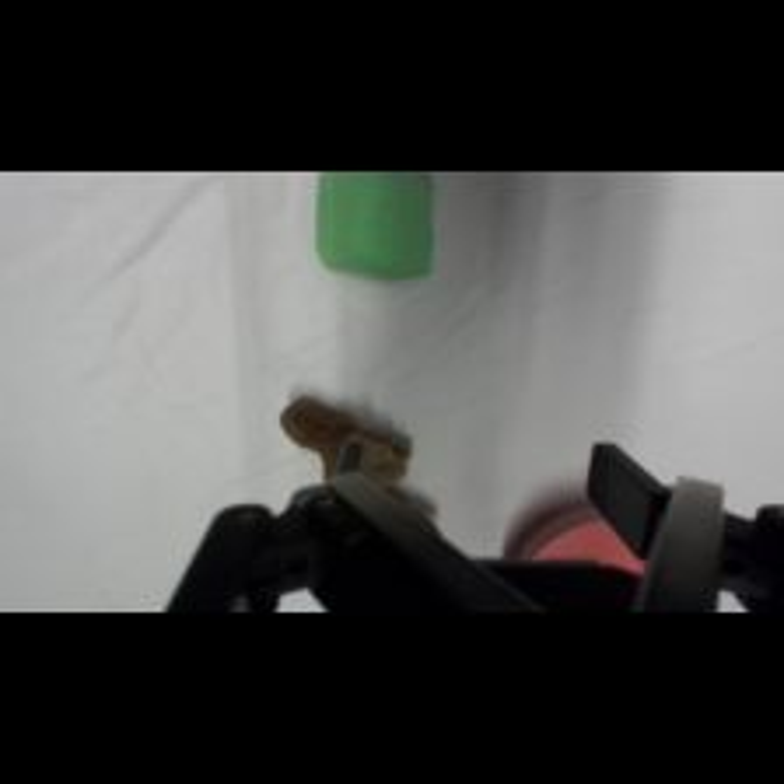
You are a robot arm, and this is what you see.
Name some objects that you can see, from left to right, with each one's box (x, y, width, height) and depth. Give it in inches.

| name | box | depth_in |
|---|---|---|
| brown toy | [280, 399, 133, 91] | 15.4 |
| green block | [318, 172, 116, 108] | 13.4 |

